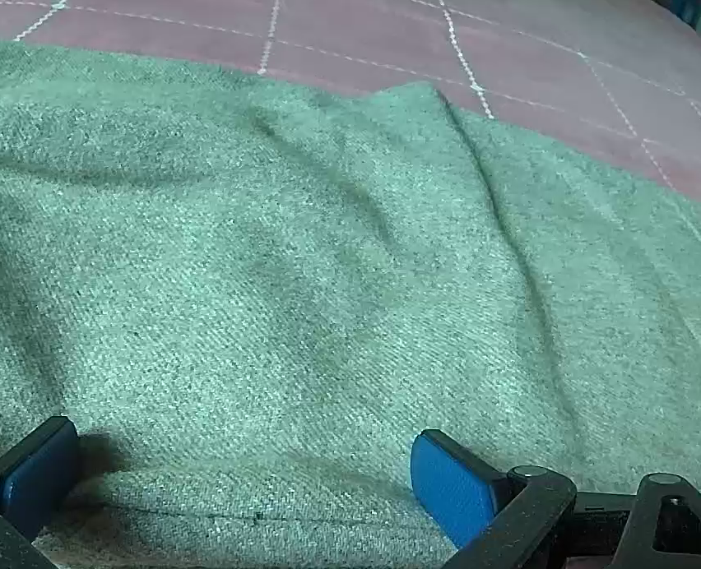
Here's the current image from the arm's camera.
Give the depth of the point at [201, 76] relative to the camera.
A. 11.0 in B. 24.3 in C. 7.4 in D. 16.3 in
A
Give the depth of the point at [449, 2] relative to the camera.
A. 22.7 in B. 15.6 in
A
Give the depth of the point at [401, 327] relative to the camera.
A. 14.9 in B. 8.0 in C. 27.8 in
B
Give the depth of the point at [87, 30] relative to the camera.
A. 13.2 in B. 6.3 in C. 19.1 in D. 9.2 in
A
